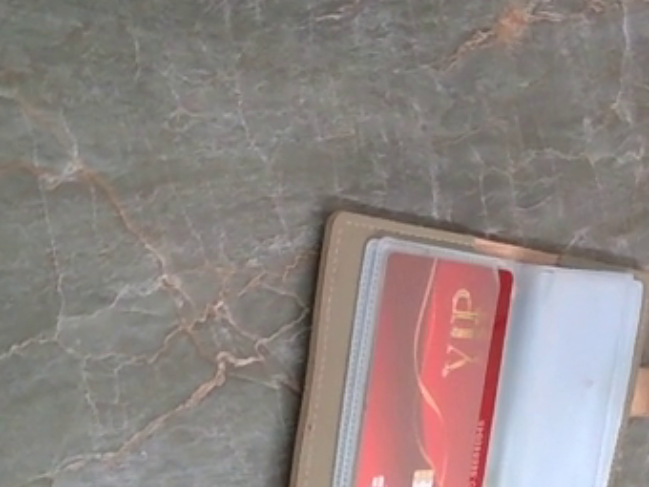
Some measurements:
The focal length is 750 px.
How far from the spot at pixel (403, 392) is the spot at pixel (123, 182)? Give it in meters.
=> 0.106 meters.
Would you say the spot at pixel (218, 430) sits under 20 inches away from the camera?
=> Yes.
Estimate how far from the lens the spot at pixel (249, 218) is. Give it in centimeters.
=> 21.8 centimeters.
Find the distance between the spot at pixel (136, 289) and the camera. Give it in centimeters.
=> 20.3 centimeters.
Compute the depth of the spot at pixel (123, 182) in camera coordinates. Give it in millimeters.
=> 200 millimeters.
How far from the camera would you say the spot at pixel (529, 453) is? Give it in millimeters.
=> 266 millimeters.
